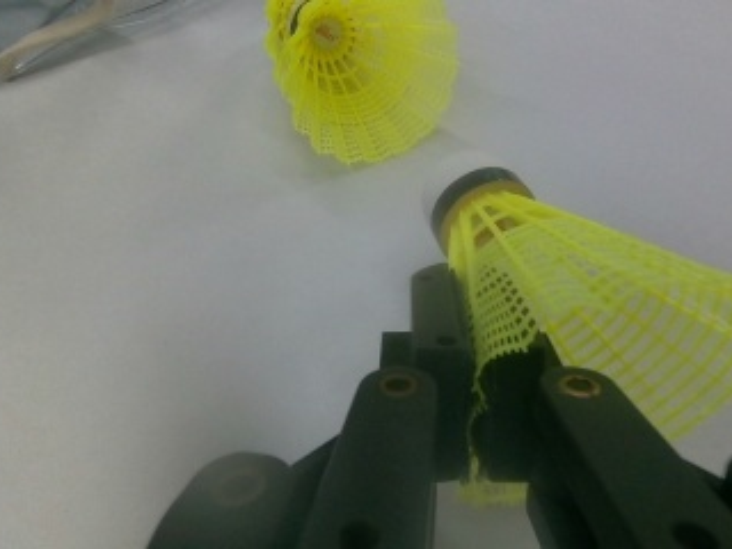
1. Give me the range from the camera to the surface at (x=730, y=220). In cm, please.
15.7
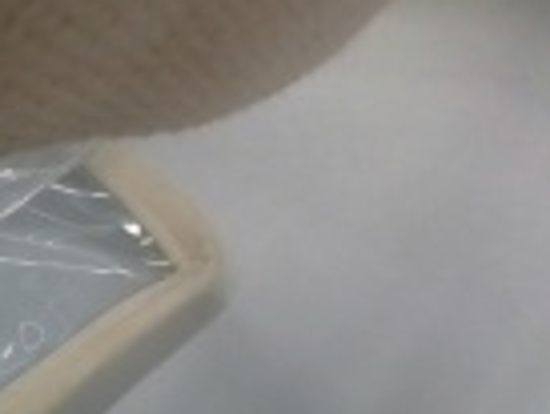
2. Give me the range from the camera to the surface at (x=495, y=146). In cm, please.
23.5
